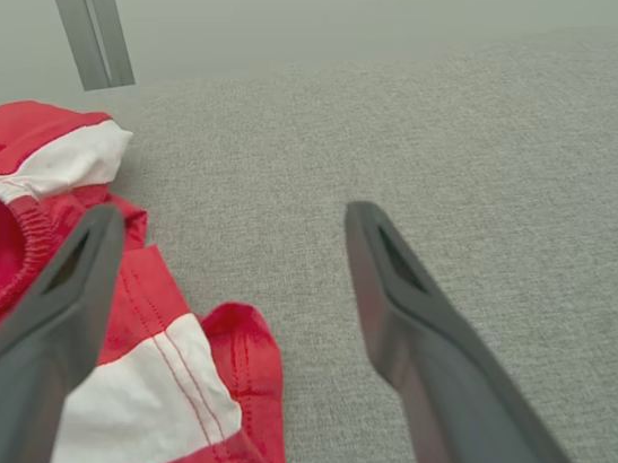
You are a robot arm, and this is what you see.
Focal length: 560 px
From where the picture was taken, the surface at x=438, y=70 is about 42.1 centimeters away.
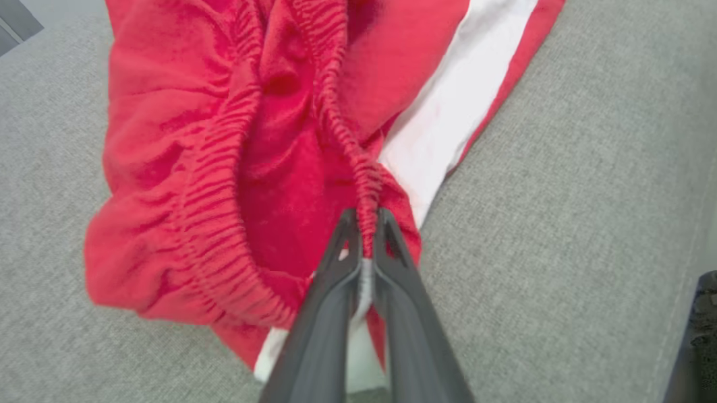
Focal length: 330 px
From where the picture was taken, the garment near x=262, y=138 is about 11.0 centimeters away.
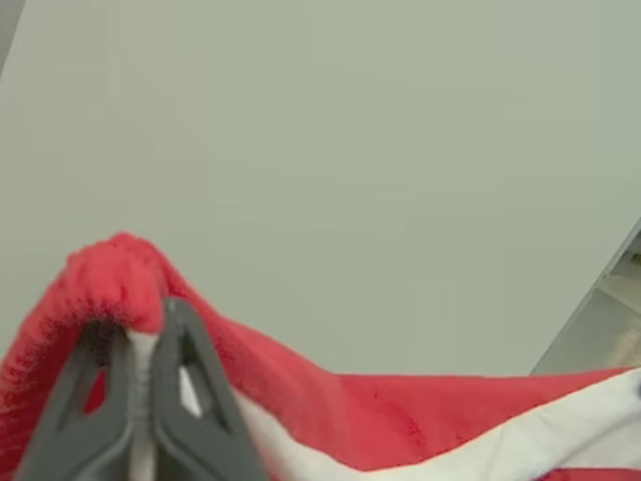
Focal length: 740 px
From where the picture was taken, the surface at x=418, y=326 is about 91.4 centimeters away.
